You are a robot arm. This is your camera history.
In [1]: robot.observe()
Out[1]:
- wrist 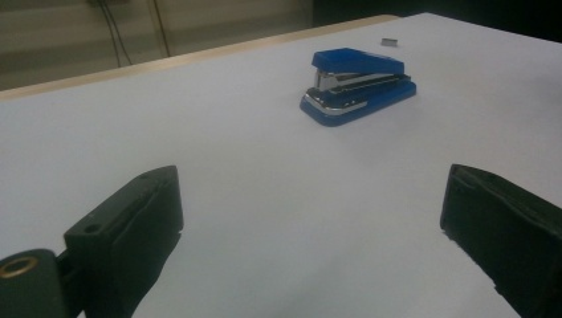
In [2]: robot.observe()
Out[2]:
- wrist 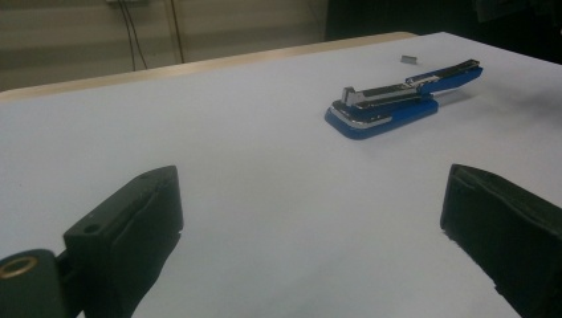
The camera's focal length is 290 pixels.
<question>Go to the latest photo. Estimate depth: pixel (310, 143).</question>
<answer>0.278 metres</answer>
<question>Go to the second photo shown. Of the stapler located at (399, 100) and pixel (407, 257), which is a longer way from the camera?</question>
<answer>The stapler located at (399, 100)</answer>
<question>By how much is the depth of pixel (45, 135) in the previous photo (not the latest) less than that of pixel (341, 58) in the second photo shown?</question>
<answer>0.191 metres</answer>
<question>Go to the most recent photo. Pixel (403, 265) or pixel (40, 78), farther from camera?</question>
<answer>Pixel (40, 78)</answer>
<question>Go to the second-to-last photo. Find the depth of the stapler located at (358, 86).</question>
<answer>0.291 metres</answer>
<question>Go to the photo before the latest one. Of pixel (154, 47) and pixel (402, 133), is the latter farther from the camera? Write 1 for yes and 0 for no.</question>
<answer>0</answer>
